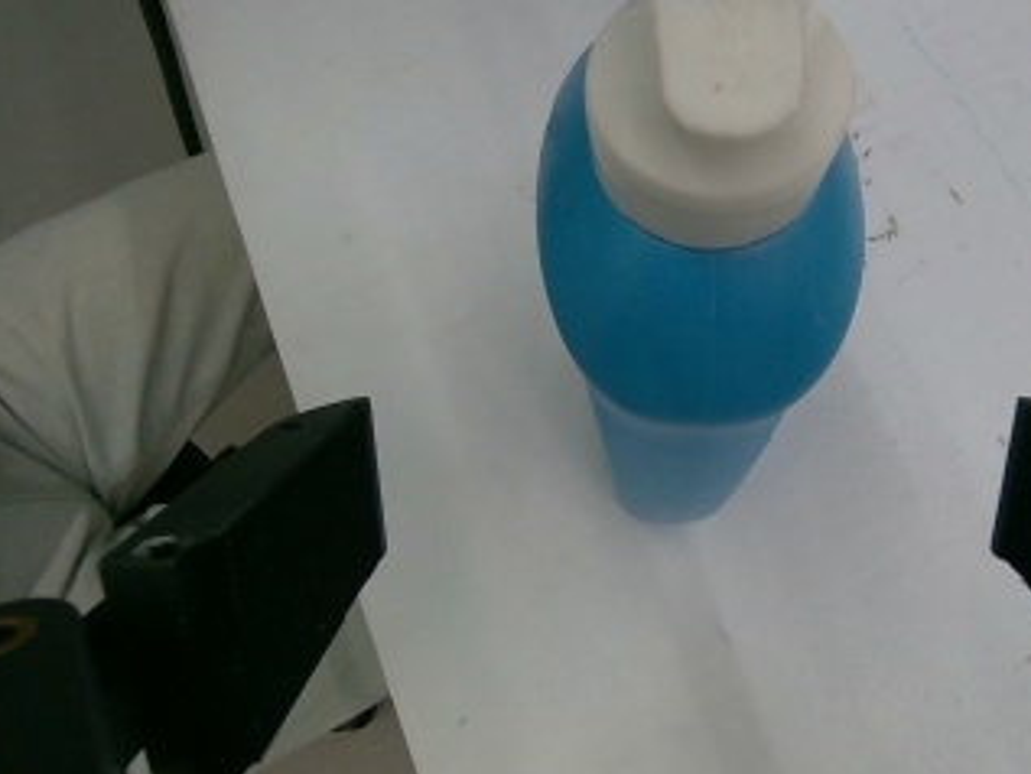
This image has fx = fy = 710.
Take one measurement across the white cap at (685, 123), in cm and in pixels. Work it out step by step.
Physical size: about 3.0 cm
Endpoints: (590, 123), (847, 123)
Size in the image = 847 - 590 = 257 px
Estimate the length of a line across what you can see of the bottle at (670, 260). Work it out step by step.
Physical size: about 4.9 cm
Endpoints: (541, 260), (860, 260)
Size in the image = 860 - 541 = 319 px
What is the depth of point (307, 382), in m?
0.275
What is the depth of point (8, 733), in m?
0.049
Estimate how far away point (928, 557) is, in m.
0.251
